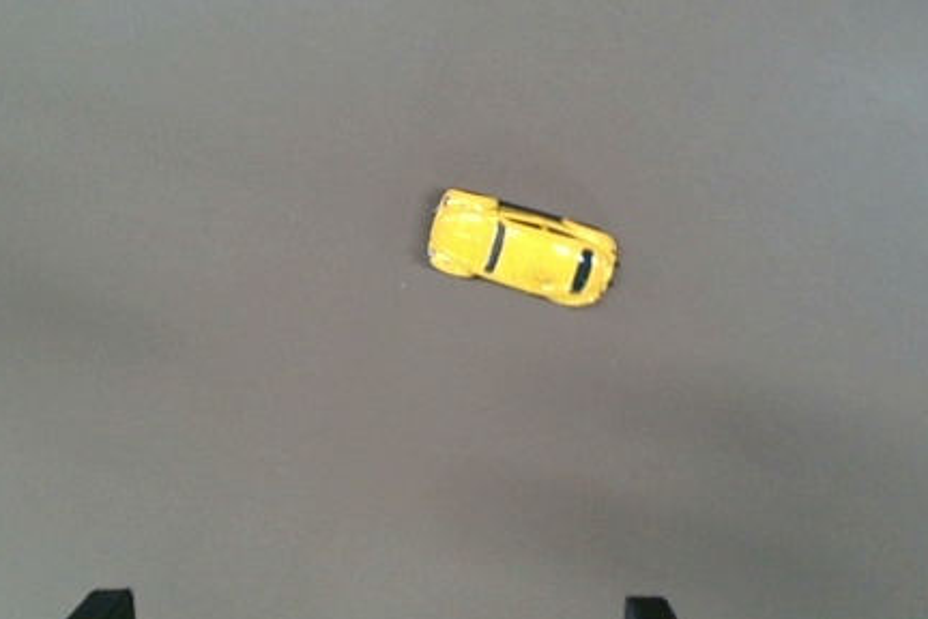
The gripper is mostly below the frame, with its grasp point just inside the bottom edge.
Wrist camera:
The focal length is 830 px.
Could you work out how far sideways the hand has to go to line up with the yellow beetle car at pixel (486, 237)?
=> right 1.5 in
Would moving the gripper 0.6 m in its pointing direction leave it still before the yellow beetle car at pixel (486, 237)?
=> no
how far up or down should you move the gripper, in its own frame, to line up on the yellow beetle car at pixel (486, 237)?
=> up 2.6 in
